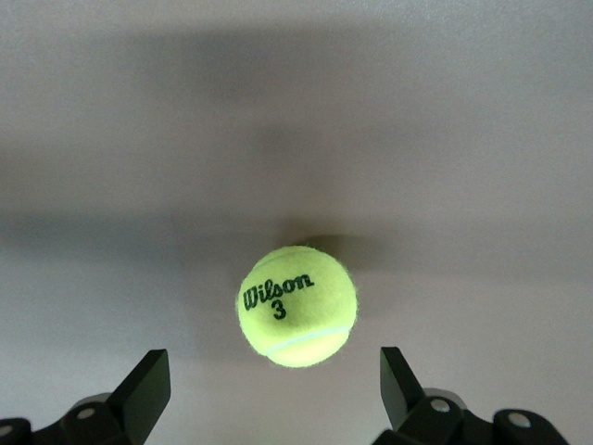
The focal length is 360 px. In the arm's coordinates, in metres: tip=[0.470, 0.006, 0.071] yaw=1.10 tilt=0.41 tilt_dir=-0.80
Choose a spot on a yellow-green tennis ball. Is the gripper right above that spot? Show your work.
Yellow-green tennis ball: pixel (297, 305)
Spot straight below the gripper: (281, 325)
Gap right in the picture ≈ 0.007 m
Gap up in the picture ≈ 0.008 m
Picture right, in the arm's axes = (cos(yaw), sin(yaw)) = (cos(1.10), sin(1.10)) = (0.454, 0.891)
Picture up, in the arm's axes = (-sin(yaw), cos(yaw)) = (-0.891, 0.454)
Move = gap right * picture right + gap up * picture up = 0.007 * (0.454, 0.891) + 0.008 * (-0.891, 0.454) = (-0.004, 0.010) m
New position = tip + move = (0.470, 0.006) + (-0.004, 0.010) = (0.466, 0.016) m
Distance to move = sqrt((-0.004)^2 + 0.010^2) = 0.011 m
Lined up (within 0.02 m)? 0.011 < 0.02, so yes
